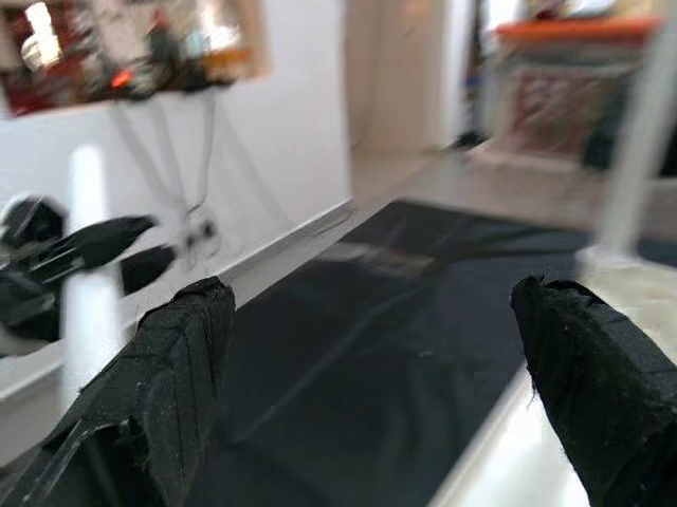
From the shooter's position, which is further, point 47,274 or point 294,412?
point 294,412

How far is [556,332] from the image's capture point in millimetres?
82

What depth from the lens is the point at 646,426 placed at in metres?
0.060

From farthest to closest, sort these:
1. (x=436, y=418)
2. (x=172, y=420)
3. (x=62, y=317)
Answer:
(x=436, y=418) → (x=62, y=317) → (x=172, y=420)

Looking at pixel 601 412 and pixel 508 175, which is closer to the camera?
pixel 601 412

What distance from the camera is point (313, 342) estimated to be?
0.494 m

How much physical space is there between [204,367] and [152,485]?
0.022 metres

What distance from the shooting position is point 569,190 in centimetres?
87.9

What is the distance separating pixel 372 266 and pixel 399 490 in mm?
360

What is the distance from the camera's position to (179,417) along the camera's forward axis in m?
0.069

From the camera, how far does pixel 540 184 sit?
91.0 cm

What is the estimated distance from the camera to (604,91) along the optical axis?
820mm

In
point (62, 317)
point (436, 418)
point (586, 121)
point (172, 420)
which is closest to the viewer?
point (172, 420)

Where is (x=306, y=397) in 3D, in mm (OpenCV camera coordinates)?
(-34, 146, 421)

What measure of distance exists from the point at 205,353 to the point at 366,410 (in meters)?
0.345

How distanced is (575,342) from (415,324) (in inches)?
17.15

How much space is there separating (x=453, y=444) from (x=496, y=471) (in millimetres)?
63

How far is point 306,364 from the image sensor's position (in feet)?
1.519

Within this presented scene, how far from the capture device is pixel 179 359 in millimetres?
71

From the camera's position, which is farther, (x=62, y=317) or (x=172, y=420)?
(x=62, y=317)

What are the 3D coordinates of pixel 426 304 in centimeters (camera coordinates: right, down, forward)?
(10.9, 6.9, 53.9)

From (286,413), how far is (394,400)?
0.103 meters

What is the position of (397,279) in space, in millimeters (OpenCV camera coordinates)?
(80, 42, 603)
